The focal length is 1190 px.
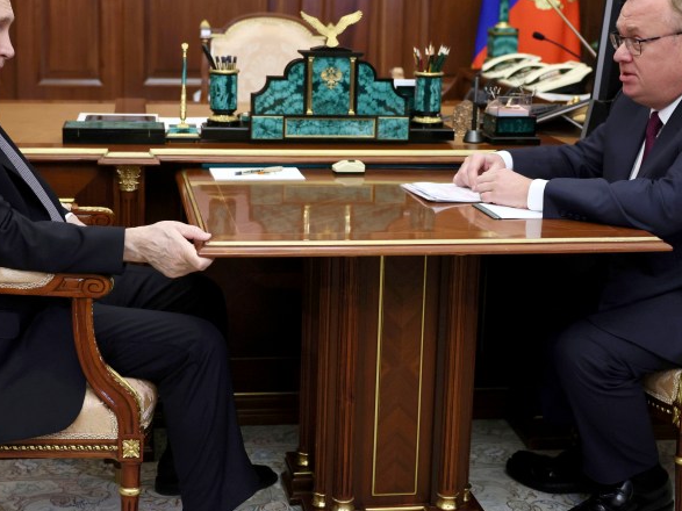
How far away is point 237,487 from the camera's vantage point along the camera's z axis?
2.49 metres

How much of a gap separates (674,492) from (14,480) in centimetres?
174

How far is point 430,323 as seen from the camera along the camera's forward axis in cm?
271

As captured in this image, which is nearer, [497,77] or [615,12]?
[615,12]

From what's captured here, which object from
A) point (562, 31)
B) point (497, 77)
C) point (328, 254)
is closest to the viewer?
point (328, 254)

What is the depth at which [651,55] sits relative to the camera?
2829 mm

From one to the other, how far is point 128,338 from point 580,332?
3.53ft

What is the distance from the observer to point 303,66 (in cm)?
331

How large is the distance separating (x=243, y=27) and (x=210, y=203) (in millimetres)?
2309

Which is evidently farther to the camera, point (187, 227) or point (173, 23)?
point (173, 23)

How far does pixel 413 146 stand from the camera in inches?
134

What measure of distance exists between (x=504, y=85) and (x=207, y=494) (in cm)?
241

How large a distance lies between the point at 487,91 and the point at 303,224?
169 centimetres

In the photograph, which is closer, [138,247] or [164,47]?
[138,247]

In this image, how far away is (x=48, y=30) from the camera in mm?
6020

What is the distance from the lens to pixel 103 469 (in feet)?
10.4

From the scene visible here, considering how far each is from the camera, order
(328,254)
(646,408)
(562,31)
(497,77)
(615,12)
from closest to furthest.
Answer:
(328,254), (646,408), (615,12), (497,77), (562,31)

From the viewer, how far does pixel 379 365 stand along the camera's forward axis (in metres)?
2.71

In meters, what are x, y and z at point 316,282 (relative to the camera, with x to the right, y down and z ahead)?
(-0.06, 0.06, 2.75)

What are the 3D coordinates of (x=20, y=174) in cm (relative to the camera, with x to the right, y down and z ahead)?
(-70, -18, 258)

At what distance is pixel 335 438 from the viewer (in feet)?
9.02

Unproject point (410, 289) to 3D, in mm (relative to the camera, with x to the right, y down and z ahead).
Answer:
(157, 77, 2686)

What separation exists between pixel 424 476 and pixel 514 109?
1.22 meters
